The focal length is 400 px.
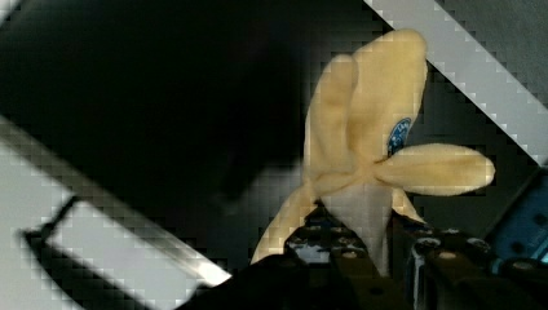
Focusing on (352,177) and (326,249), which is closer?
(326,249)

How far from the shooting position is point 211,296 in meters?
0.092

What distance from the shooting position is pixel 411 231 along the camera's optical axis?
5.48 inches

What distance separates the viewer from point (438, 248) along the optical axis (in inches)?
4.86

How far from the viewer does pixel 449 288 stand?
0.112m

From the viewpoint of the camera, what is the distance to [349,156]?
16.5 cm

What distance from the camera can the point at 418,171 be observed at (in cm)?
16.2

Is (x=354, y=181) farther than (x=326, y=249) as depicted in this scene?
Yes

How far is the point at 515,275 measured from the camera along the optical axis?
10.5 centimetres

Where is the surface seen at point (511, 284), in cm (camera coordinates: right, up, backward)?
(5.3, -3.1, -9.0)

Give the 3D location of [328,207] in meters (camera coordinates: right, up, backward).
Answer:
(0.020, -0.024, -0.166)

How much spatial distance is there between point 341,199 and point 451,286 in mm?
61

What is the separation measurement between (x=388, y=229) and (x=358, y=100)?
5.5 cm

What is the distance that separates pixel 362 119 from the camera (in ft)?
0.556

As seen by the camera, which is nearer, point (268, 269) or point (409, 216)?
point (268, 269)

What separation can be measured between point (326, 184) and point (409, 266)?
0.152 feet

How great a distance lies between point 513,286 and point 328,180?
85 millimetres

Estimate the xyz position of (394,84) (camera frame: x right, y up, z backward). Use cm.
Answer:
(4.9, 2.8, -17.1)

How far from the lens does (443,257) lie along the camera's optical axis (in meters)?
0.119
